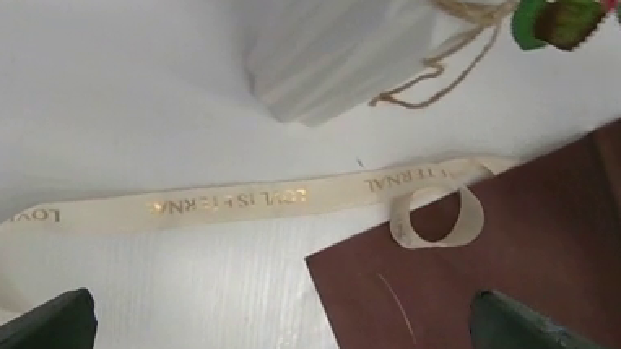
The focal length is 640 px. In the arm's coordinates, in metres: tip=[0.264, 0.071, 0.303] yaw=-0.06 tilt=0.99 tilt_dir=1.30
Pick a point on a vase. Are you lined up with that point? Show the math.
Vase: at (364, 25)
Where the gripper would land, going straight down: (153, 284)
Offset right in the image ≈ 0.072 m
Offset up in the image ≈ 0.118 m
Image right, in the arm's axes = (cos(yaw), sin(yaw)) = (cos(-0.06), sin(-0.06)) = (0.998, -0.060)
Image up, in the arm's axes = (-sin(yaw), cos(yaw)) = (0.060, 0.998)
Move = offset right * image right + offset up * image up = 0.072 * (0.998, -0.060) + 0.118 * (0.060, 0.998) = (0.079, 0.113) m
New position = tip + move = (0.264, 0.071) + (0.079, 0.113) = (0.343, 0.184) m
Length of the move = sqrt(0.079^2 + 0.113^2) = 0.138 m
Lined up (within 0.02 m)? 0.138 >= 0.02, so no
